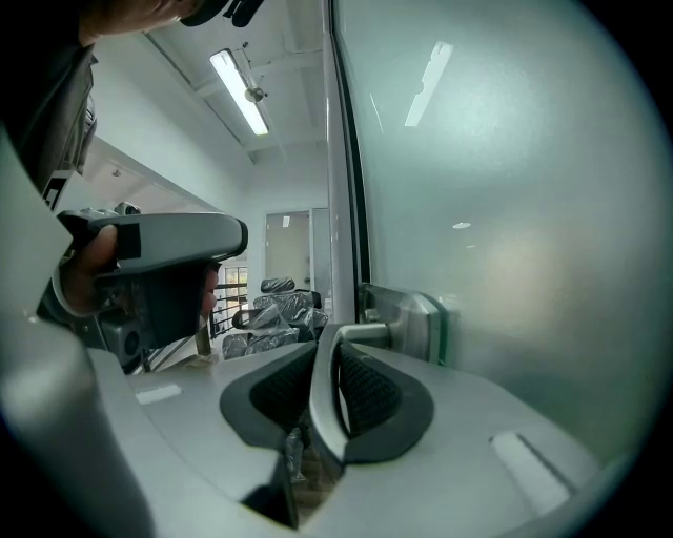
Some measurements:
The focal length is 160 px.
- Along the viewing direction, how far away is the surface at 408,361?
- 3 in
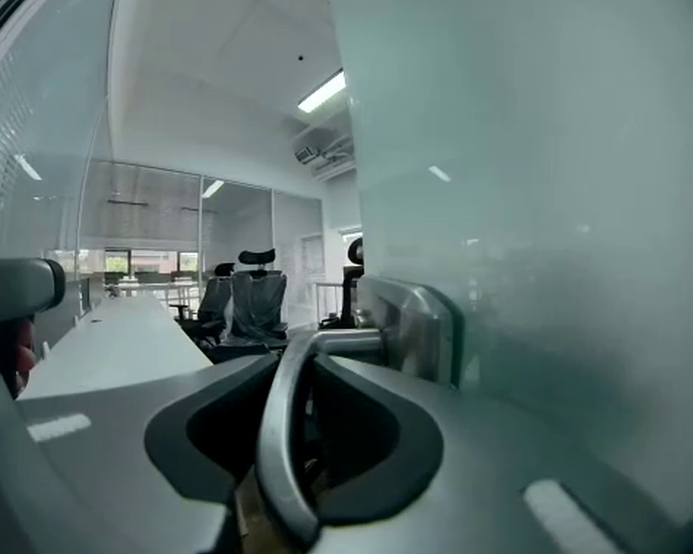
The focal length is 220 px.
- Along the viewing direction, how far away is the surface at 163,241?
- 91 in
